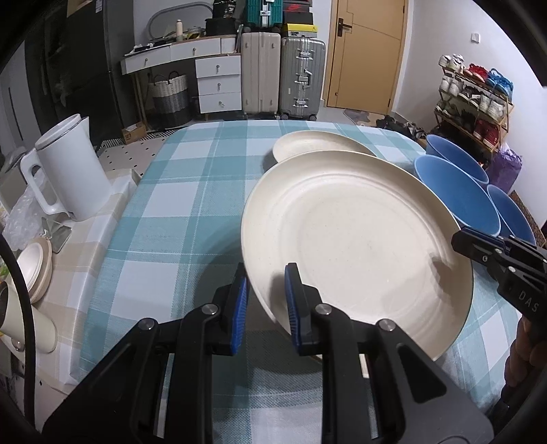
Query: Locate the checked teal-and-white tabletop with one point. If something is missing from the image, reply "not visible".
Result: (x=191, y=192)
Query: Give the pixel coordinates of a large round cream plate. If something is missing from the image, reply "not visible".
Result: (x=358, y=246)
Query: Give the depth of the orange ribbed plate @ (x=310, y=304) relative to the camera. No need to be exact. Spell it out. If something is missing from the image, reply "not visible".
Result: not visible
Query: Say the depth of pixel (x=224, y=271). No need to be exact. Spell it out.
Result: Twenty-three centimetres.
